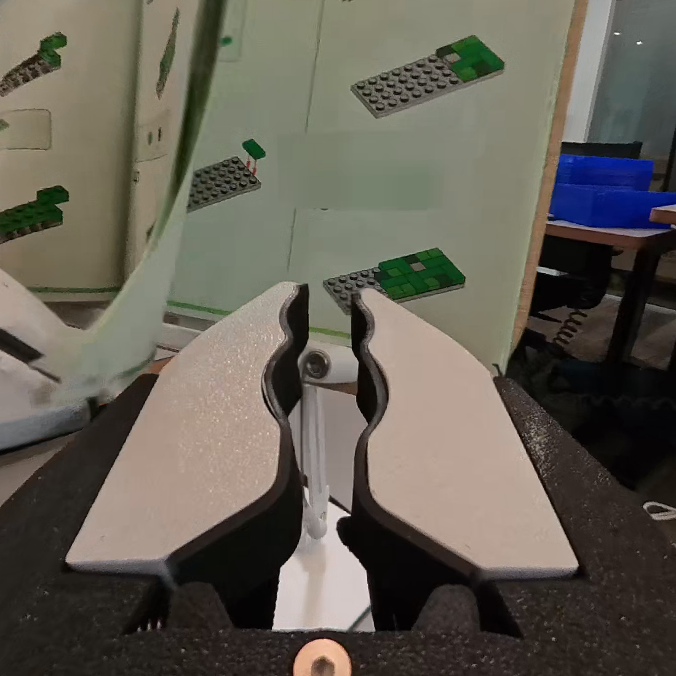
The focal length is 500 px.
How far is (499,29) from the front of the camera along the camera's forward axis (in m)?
0.19

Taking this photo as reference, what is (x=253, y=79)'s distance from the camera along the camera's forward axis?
0.718 feet

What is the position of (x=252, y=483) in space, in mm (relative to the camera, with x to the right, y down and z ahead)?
(-13, 21, 73)

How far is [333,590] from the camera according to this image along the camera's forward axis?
0.30 meters

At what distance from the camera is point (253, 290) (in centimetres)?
22.3

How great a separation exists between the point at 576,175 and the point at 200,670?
180.0 centimetres

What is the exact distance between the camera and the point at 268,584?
291mm

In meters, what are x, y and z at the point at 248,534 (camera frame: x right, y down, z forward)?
(-0.012, 0.027, 0.067)

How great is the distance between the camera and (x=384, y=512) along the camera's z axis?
70mm

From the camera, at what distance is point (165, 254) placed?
3.85 inches

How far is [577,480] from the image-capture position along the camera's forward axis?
0.07 meters

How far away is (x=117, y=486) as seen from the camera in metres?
0.07

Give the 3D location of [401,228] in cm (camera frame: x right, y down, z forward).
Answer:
(2.6, -4.5, 20.2)
